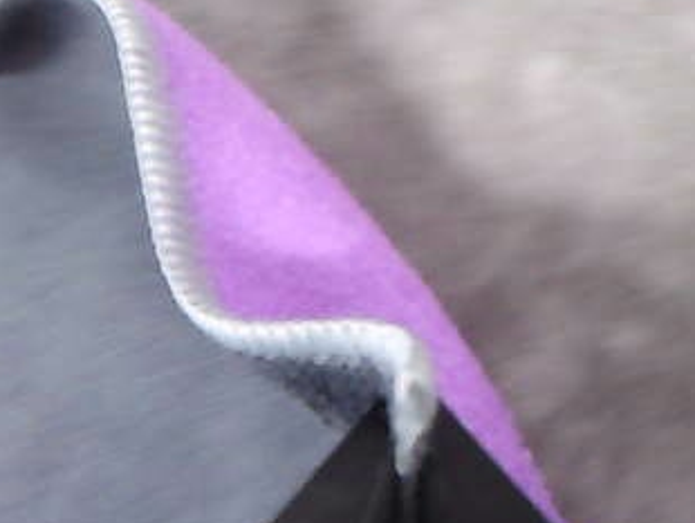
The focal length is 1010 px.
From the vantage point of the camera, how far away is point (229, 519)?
184 millimetres

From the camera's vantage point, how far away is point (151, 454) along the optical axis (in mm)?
199

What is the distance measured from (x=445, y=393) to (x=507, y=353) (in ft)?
0.072

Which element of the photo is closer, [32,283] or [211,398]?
[211,398]

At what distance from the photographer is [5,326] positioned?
23.3 cm

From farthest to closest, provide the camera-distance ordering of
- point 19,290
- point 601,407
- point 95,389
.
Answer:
point 19,290, point 95,389, point 601,407

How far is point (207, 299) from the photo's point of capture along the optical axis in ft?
0.501

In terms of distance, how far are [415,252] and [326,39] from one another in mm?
46

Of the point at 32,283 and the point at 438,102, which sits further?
the point at 32,283

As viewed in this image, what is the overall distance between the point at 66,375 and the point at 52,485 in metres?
0.022

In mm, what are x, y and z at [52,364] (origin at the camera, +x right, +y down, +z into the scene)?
(-62, 22, 221)

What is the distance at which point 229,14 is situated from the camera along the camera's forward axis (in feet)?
0.665

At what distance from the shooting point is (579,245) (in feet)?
0.486

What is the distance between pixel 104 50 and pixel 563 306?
4.71 inches

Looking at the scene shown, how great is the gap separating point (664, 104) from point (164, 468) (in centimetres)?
11.4

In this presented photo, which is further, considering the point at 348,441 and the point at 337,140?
the point at 337,140

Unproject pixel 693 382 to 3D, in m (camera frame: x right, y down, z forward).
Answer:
(0.047, 0.016, 0.136)

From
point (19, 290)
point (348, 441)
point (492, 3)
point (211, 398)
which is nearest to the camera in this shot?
point (348, 441)

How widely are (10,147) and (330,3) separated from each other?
3.78 inches

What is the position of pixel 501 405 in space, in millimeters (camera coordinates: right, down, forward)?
(22, 20, 142)

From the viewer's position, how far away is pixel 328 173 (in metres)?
0.168

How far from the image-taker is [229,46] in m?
0.201

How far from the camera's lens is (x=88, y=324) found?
216 mm
